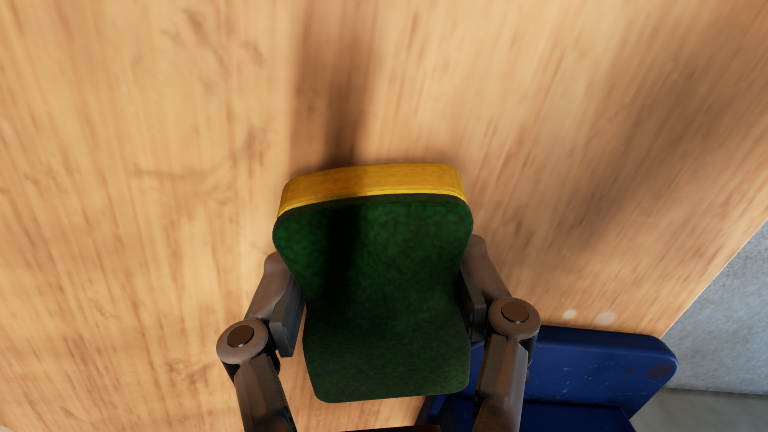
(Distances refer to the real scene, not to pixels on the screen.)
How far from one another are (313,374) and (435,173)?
90 mm

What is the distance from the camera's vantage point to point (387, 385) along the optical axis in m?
0.141

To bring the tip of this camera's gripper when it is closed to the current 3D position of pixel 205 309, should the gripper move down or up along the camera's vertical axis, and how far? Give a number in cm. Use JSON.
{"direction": "down", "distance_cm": 2.7}

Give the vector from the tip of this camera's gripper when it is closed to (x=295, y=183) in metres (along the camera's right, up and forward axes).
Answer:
(-0.027, 0.030, -0.004)

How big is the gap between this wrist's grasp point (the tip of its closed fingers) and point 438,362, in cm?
4.7

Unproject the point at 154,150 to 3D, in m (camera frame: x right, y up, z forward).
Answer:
(-0.083, 0.024, 0.125)

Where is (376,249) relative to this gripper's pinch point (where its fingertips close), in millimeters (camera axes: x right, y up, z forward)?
(0, 9, -16)

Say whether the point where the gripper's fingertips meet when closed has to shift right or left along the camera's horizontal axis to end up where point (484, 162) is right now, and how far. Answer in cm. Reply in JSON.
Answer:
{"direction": "right", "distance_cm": 4.1}

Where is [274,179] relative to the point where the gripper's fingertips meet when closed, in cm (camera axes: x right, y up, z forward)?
(-4.0, 3.3, 1.4)

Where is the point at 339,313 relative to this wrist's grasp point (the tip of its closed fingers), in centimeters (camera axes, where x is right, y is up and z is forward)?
(-1.3, -1.4, -0.4)

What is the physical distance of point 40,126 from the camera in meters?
0.118

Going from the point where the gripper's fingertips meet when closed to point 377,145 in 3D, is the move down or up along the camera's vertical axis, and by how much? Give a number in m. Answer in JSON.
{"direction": "up", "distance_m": 0.045}

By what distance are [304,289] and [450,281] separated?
0.045 metres

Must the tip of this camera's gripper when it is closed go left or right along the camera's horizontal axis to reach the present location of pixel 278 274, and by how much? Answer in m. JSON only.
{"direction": "left", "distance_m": 0.031}

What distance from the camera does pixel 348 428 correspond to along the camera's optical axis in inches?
9.14

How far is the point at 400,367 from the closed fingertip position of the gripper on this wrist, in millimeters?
44

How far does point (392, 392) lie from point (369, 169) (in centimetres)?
9.4

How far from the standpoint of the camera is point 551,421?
0.185 metres

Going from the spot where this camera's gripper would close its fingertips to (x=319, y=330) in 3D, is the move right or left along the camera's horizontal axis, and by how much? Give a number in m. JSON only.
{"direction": "left", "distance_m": 0.020}

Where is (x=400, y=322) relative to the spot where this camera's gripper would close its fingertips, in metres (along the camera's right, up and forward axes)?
(0.008, -0.018, 0.001)
